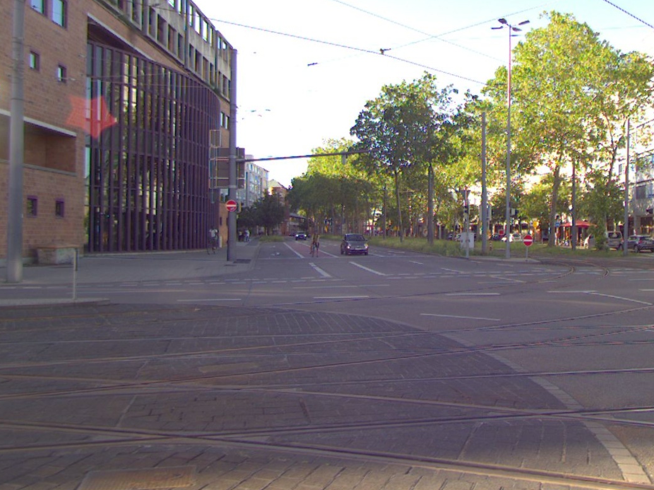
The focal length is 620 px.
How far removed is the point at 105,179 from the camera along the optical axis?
3765cm

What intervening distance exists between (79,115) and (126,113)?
12.4 ft

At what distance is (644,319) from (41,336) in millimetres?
9407

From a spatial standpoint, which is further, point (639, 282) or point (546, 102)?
point (546, 102)

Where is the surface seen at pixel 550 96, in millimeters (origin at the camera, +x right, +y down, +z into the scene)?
(17457, -11145, 46625)

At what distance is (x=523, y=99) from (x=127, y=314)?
49.9m

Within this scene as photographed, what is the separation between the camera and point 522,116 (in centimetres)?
4999

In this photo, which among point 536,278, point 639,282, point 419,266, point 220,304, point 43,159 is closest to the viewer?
point 220,304

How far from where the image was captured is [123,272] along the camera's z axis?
23811 millimetres

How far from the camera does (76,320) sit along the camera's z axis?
424 inches

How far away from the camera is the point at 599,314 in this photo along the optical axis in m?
10.9

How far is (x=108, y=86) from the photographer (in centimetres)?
3721

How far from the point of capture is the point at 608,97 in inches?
1953

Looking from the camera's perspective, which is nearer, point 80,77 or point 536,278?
point 536,278

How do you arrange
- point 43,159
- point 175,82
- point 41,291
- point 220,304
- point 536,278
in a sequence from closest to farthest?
point 220,304 → point 41,291 → point 536,278 → point 43,159 → point 175,82

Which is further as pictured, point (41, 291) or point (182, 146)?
point (182, 146)

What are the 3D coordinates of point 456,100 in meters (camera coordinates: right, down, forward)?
(10.25, -10.99, 47.98)

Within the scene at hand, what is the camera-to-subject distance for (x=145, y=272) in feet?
78.7

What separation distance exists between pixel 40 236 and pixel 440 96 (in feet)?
98.3

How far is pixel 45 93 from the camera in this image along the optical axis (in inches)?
1248

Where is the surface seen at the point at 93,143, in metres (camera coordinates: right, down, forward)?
(-13.20, -5.60, 36.87)

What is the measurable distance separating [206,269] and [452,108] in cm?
2829

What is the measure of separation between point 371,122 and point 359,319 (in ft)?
153
